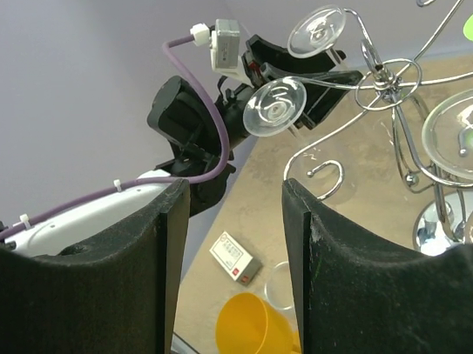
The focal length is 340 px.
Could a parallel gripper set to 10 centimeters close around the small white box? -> yes
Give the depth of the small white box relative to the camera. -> 66.5 centimeters
